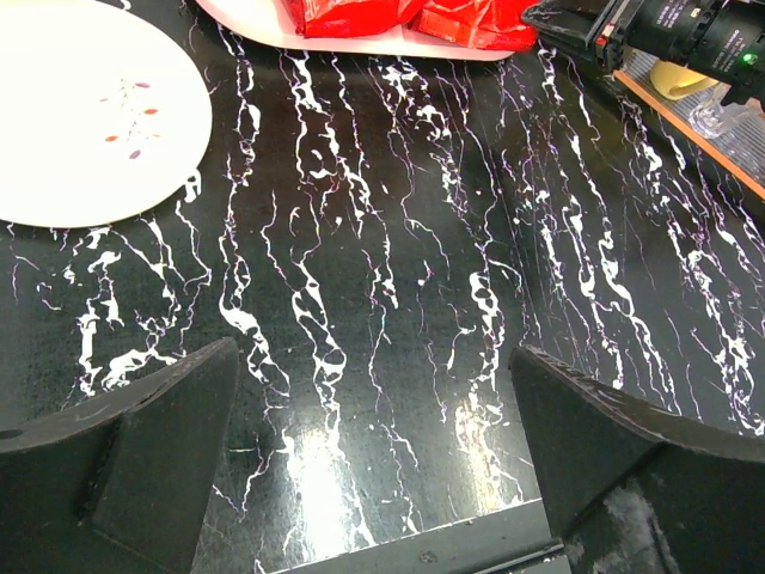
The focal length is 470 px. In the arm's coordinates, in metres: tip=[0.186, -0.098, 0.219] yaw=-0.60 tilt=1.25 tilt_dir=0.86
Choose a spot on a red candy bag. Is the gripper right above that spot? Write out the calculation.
Red candy bag: at (484, 24)
Where the gripper would land: (284, 417)
Offset right in the image: about 0.158 m
Offset up in the image: about 0.384 m
Image right, in the arm's axes = (cos(yaw), sin(yaw)) = (cos(-0.60), sin(-0.60)) = (0.825, -0.565)
Image up, in the arm's axes = (-sin(yaw), cos(yaw)) = (0.565, 0.825)
Move = offset right * image right + offset up * image up = 0.158 * (0.825, -0.565) + 0.384 * (0.565, 0.825) = (0.347, 0.228) m
Target = tip + move = (0.186, -0.098) + (0.347, 0.228) = (0.533, 0.130) m
Length of the move = sqrt(0.347^2 + 0.228^2) = 0.415 m
Lined up (within 0.02 m)? 0.415 >= 0.02, so no
